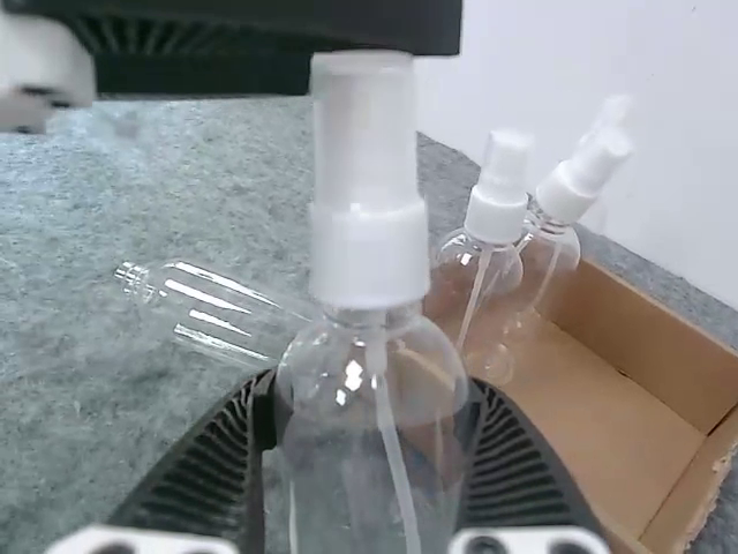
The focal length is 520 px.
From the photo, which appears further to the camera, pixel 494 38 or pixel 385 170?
pixel 494 38

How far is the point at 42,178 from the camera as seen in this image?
1.216ft

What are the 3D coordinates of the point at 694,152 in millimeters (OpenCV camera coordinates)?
(256, -102, 424)

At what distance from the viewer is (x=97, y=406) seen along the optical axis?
24.3 cm

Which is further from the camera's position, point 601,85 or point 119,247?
point 601,85

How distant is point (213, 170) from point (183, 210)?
68 millimetres

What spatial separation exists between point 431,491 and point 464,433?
0.046ft

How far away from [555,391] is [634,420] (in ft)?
0.160

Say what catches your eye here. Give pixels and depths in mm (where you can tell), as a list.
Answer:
- clear bottle (369, 392)
- uncapped bottle (206, 306): 308 mm
- cardboard box (629, 341): 334 mm

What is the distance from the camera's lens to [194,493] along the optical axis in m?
0.088

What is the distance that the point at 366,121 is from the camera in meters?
0.085

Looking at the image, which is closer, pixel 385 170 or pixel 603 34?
pixel 385 170

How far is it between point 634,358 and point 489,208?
19.2 centimetres

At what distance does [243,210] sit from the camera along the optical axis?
1.295ft

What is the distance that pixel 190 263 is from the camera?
13.16 inches

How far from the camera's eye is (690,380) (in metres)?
0.312

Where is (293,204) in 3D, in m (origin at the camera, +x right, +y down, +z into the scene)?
(-0.070, -0.059, 0.417)

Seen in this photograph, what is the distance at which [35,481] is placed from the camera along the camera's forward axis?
0.691 ft
